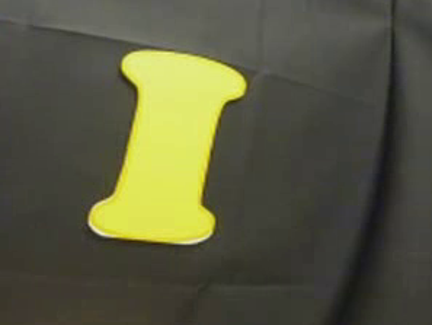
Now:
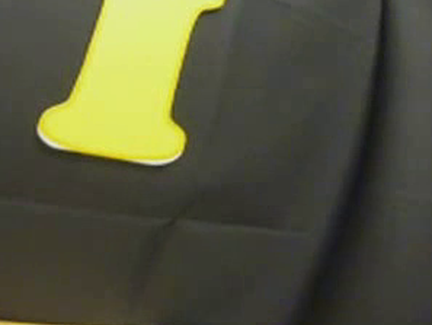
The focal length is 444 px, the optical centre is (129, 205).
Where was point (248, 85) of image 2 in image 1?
[267, 166]
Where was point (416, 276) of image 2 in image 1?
[419, 317]
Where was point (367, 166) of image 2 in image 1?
[376, 223]
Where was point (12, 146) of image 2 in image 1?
[67, 236]
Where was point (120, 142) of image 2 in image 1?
[159, 227]
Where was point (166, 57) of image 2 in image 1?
[196, 150]
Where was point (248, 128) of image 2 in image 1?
[268, 204]
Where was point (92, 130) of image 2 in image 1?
[135, 219]
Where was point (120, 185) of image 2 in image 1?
[160, 261]
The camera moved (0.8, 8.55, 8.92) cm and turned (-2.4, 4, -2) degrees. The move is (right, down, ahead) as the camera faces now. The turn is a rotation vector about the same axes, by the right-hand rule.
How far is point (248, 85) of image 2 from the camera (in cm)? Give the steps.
Match in image 1: (267, 166)
Lens distortion: too large to triangulate
Depth ≈ 49.9 cm
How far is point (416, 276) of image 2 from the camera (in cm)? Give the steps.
Match in image 1: (419, 317)
Lens distortion: too large to triangulate
Depth ≈ 55.0 cm
